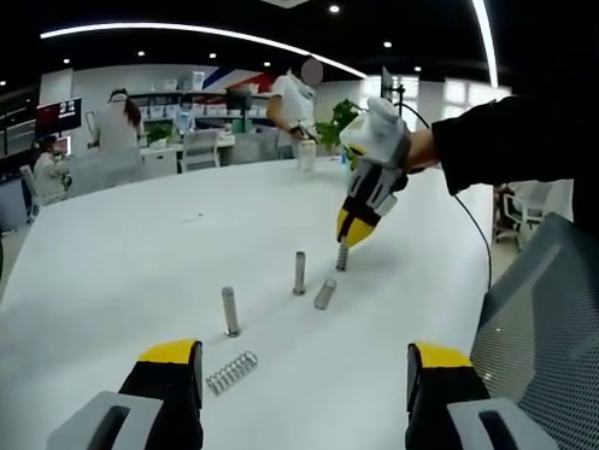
**How far off is the point at [381, 288] from whoever took this picture?
a) 338 mm
b) 168 mm**
a) 338 mm

**How far into the scene is the point at [336, 360], counting from the camera?
a) 223 mm
b) 791 mm
c) 420 mm
d) 1489 mm**
a) 223 mm

**So how far away from us is the point at [404, 264] in this picture?
a) 100 mm
b) 803 mm
c) 201 mm
d) 402 mm**
d) 402 mm

**Guess how far the point at [211, 136] is from the lens.
a) 3085 mm
b) 6609 mm**
a) 3085 mm

**How much further from the lens than the point at [401, 142] is the point at [192, 139]?
a) 2626 mm
b) 1482 mm
c) 837 mm**
a) 2626 mm

**Give an estimate of the distance between the point at [192, 139] and the point at [401, 142].
a) 3177 mm
b) 13455 mm
c) 1544 mm
d) 6538 mm**
a) 3177 mm

